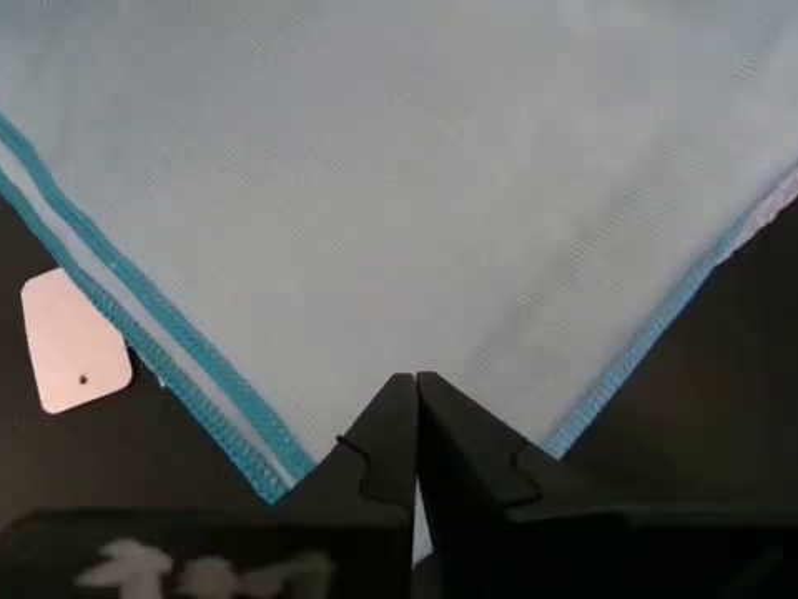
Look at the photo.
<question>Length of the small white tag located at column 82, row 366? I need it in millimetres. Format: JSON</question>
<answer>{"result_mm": 50}</answer>
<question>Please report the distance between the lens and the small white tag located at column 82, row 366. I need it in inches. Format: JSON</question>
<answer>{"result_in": 7.4}</answer>
